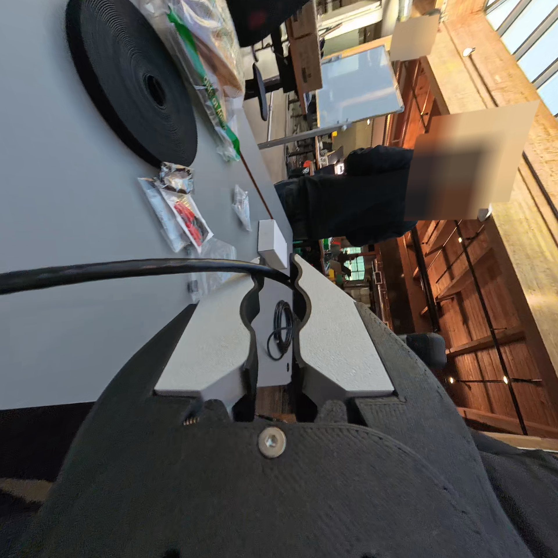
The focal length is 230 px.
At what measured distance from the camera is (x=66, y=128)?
224 millimetres

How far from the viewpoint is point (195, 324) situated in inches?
3.36

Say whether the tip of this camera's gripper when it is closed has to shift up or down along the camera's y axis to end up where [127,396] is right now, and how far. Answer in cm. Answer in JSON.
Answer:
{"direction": "down", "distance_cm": 4.6}

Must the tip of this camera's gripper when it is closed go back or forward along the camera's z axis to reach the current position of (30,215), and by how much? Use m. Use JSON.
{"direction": "forward", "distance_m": 0.039}

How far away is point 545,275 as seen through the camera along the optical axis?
258.7cm

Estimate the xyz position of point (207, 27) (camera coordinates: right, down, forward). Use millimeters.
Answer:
(-105, -371, 345)

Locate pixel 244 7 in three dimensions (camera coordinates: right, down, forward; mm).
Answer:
(-138, -1084, 933)

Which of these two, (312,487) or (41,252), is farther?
(41,252)

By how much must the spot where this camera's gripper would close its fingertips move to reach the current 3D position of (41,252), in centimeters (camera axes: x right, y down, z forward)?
(-19.9, -0.8, 4.4)

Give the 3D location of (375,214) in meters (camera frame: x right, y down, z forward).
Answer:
(0.522, -0.345, 1.260)

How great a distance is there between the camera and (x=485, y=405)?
14.783 feet

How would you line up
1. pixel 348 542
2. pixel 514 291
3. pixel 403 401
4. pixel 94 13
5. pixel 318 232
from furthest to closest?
pixel 514 291
pixel 318 232
pixel 94 13
pixel 403 401
pixel 348 542

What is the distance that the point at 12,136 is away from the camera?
185mm

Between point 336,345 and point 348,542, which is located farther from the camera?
point 336,345

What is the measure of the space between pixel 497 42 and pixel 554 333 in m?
5.279

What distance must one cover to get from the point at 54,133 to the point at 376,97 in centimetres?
222.5

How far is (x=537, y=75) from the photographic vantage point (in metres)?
3.796

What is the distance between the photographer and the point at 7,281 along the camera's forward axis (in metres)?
0.064

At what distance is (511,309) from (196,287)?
16.336 feet

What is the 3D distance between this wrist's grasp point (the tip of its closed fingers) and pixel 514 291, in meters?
3.745

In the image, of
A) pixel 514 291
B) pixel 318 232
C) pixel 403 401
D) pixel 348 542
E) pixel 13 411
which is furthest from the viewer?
pixel 514 291

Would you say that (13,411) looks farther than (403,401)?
Yes

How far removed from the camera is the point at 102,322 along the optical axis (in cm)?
24.1

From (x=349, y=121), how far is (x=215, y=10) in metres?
1.695

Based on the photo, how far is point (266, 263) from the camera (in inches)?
30.81

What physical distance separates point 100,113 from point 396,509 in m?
0.379

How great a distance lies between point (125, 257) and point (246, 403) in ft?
1.066
